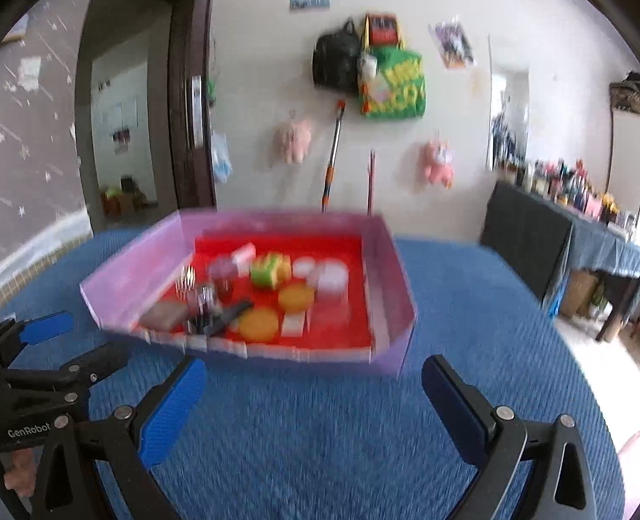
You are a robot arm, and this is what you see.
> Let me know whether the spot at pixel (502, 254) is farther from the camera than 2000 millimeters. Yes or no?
no
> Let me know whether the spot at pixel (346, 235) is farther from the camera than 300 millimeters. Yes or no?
yes
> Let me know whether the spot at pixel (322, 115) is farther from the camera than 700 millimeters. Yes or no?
yes
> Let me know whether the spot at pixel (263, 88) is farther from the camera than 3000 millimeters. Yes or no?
no
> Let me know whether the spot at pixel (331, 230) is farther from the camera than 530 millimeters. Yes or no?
no
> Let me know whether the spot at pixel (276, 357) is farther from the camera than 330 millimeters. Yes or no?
no
